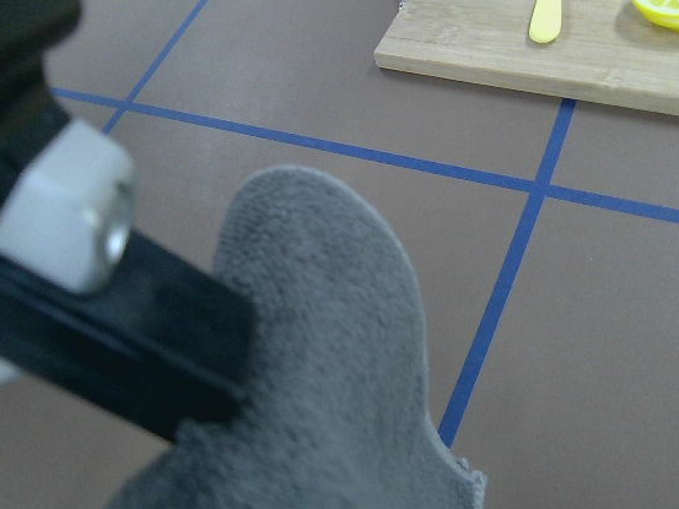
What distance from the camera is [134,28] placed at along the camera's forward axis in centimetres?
61.4

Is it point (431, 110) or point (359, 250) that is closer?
point (359, 250)

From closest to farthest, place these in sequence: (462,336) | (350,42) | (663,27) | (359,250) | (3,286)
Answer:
(3,286) → (359,250) → (462,336) → (663,27) → (350,42)

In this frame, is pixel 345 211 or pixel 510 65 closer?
pixel 345 211

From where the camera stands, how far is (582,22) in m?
0.429

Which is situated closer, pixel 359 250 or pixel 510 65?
pixel 359 250

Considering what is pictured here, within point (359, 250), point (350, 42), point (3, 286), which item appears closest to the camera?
point (3, 286)

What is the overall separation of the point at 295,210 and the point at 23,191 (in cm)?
6.1

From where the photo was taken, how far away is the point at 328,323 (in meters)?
0.127

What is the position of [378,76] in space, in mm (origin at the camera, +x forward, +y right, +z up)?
(480, 33, 150)

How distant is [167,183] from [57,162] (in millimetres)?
404

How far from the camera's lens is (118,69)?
0.583 m

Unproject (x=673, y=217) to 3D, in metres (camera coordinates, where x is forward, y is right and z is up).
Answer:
(0.352, 0.205, 0.023)

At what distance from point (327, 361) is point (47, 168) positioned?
6.7 cm

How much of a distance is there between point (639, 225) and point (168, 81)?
43.0cm

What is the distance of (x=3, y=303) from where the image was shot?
9.4cm

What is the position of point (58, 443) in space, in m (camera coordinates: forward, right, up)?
(0.382, -0.191, -0.129)

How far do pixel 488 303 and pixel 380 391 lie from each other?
0.234 metres

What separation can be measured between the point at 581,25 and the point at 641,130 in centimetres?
9.9

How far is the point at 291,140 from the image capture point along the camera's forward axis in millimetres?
468

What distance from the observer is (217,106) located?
1.687 feet

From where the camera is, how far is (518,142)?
1.342 feet

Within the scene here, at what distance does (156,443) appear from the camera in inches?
14.37
